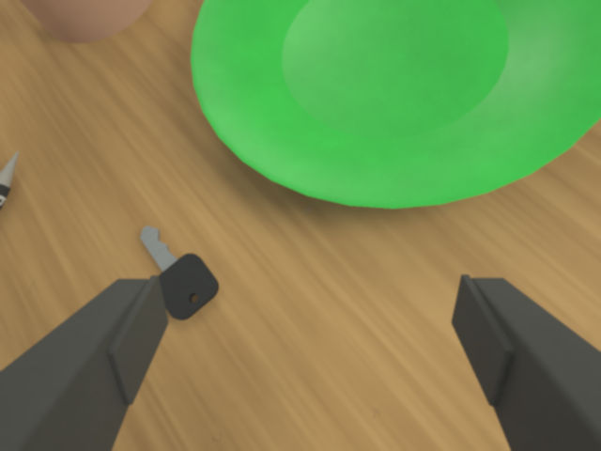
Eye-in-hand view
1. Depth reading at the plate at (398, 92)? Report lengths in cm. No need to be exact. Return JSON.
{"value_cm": 18}
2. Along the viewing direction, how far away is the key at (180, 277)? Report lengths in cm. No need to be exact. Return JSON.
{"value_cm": 17}
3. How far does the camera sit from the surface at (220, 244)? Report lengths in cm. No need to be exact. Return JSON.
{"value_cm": 18}
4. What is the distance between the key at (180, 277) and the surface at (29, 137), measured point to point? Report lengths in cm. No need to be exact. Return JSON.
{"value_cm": 13}
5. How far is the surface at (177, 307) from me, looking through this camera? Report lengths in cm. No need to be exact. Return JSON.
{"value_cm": 17}
